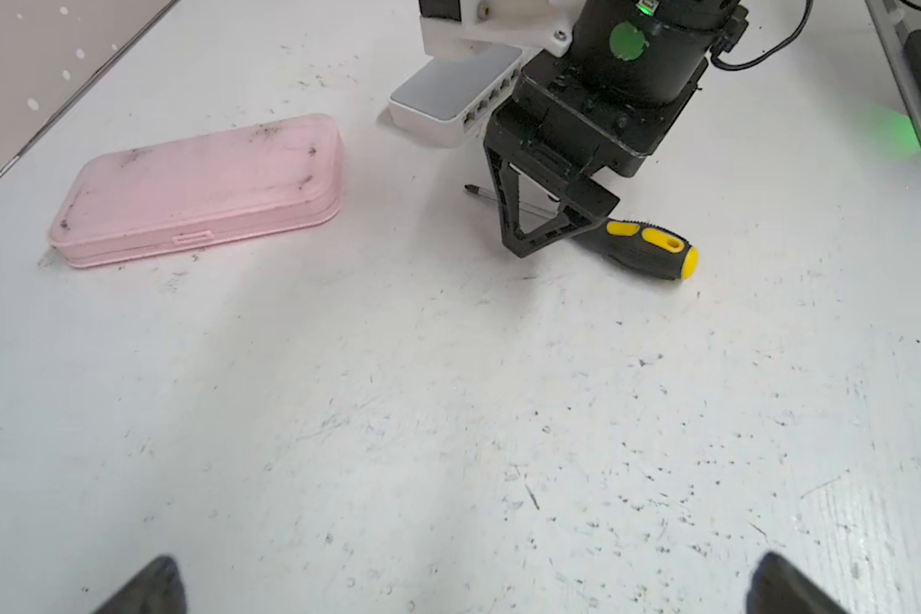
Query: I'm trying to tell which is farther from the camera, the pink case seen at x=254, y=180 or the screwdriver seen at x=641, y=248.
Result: the pink case
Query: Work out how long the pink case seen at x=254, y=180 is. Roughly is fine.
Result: approximately 204 millimeters
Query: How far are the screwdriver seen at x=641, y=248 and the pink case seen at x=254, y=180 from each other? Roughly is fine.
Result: approximately 256 millimeters
